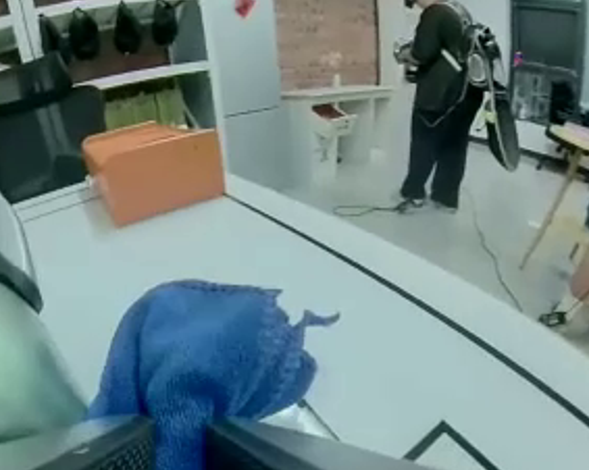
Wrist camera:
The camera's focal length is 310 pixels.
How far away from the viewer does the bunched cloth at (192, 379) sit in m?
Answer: Roughly 0.09 meters.
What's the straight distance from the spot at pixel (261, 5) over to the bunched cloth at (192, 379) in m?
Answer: Somewhere around 2.46 meters.
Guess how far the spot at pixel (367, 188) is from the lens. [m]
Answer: Close to 2.71 meters.
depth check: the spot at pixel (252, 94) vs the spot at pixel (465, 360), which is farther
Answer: I think the spot at pixel (252, 94).
